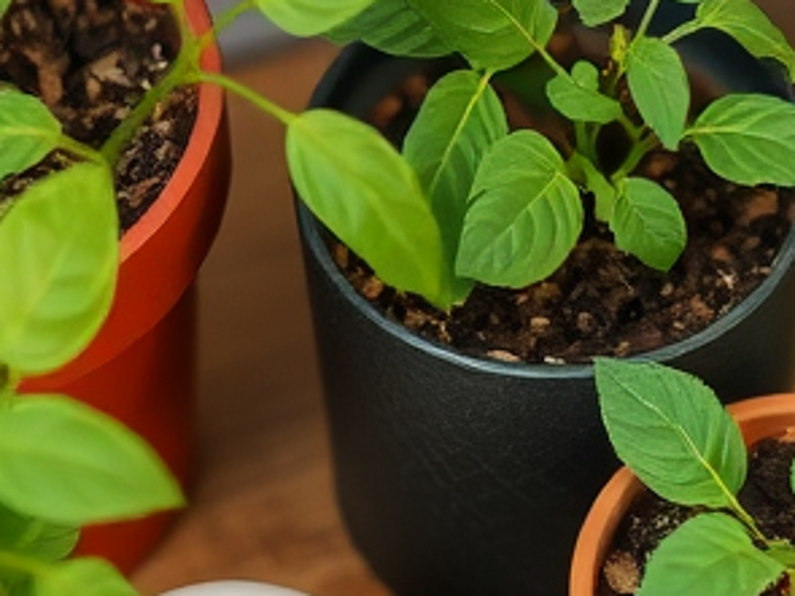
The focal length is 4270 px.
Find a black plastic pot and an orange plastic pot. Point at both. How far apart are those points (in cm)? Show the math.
Black plastic pot: pixel (502, 427), depth ≈ 76.8 cm
Orange plastic pot: pixel (149, 287), depth ≈ 76.2 cm
Difference across the image ≈ 6.7 cm
Depth difference = 76.8 - 76.2 = 0.6 cm
Total distance = sqrt(difference across the image^2 + depth difference^2) = sqrt(6.7^2 + 0.6^2) = 6.7 cm
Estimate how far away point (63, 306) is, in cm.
66.8
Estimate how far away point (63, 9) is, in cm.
80.4
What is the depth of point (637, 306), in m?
0.785
